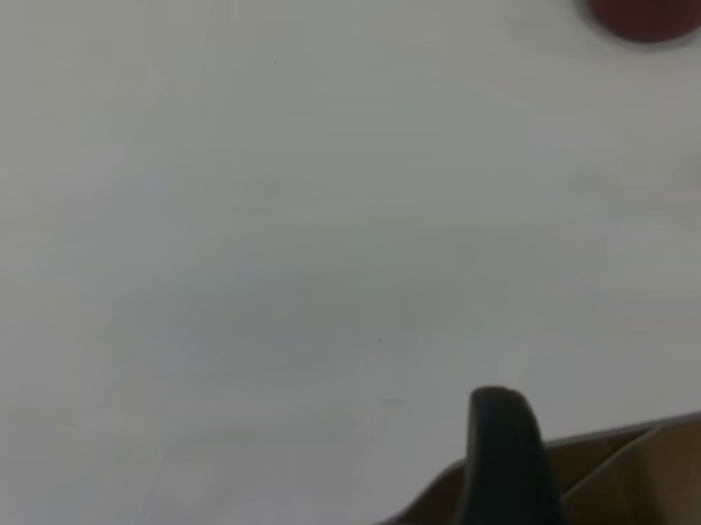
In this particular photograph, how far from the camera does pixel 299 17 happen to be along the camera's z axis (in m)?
0.58

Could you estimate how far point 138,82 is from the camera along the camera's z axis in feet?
1.82

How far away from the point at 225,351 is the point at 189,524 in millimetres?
92

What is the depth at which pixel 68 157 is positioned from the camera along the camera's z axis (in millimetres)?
532

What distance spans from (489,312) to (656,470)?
3.046 feet

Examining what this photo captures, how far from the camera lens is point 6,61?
1.846ft

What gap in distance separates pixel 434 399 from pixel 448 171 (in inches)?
5.62

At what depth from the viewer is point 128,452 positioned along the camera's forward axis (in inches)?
18.01

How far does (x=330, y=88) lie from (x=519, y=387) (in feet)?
0.73

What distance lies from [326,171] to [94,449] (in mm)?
205

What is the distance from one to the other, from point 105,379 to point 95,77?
0.20 m

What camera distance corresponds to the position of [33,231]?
1.676 feet

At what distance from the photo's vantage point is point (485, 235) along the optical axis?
0.51m

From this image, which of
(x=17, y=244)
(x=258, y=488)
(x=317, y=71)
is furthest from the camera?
(x=317, y=71)

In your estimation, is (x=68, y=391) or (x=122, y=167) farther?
(x=122, y=167)

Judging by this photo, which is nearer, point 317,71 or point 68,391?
point 68,391

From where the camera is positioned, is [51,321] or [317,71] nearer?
[51,321]

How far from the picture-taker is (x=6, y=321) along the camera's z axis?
19.21 inches

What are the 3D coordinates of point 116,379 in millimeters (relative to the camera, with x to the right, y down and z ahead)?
(-126, 64, 474)

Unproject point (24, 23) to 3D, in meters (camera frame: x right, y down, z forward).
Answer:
(-0.214, -0.158, 0.575)

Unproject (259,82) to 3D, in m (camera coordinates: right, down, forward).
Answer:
(-0.058, -0.115, 0.554)

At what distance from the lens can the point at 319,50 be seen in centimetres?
56.5

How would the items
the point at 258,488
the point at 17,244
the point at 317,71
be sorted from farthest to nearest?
1. the point at 317,71
2. the point at 17,244
3. the point at 258,488
